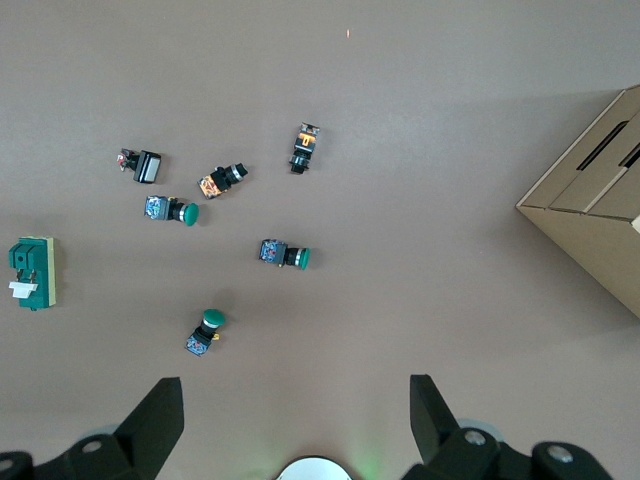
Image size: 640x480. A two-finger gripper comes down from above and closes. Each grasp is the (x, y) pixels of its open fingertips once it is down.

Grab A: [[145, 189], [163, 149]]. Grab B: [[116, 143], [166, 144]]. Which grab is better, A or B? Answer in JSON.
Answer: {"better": "A", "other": "slips"}

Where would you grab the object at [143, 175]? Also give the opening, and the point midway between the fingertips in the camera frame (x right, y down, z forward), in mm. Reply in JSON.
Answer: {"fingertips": [[139, 187], [140, 145]], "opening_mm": 69, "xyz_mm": [-300, -123, 632]}

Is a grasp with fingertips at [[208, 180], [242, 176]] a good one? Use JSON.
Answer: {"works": false, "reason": "too_narrow"}

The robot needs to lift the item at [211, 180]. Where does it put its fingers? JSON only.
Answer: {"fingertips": [[215, 164], [235, 192]]}

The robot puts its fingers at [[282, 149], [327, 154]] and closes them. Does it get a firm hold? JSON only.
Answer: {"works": true}

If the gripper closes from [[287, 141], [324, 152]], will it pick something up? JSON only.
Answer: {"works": true}

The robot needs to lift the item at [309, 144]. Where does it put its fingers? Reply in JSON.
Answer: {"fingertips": [[289, 147], [319, 154]]}

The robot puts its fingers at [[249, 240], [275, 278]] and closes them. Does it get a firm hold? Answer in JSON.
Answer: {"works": false, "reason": "slips"}

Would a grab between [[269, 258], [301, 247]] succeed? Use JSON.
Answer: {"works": false, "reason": "too_narrow"}

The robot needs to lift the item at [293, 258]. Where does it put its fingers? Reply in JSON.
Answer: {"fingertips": [[281, 268], [289, 236]]}

